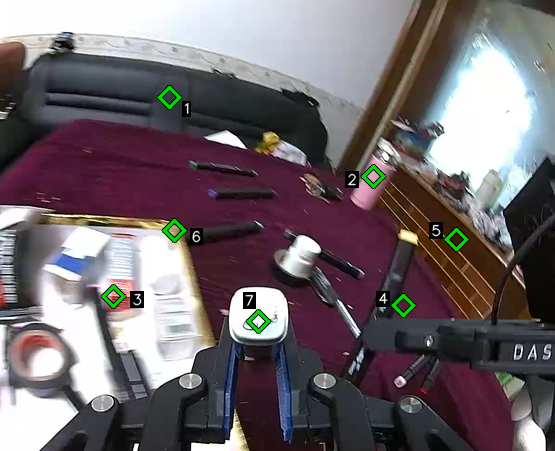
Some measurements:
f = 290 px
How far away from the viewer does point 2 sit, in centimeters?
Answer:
The image puts point 2 at a depth of 71.1 cm.
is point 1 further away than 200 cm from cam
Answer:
No
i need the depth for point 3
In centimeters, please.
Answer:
The image puts point 3 at a depth of 21.6 cm.
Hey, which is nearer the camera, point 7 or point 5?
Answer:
In the depth comparison of point 7 and point 5, the closer one is point 7.
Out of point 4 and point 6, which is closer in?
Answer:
Of point 6 and point 4, the one nearer the lens is point 6.
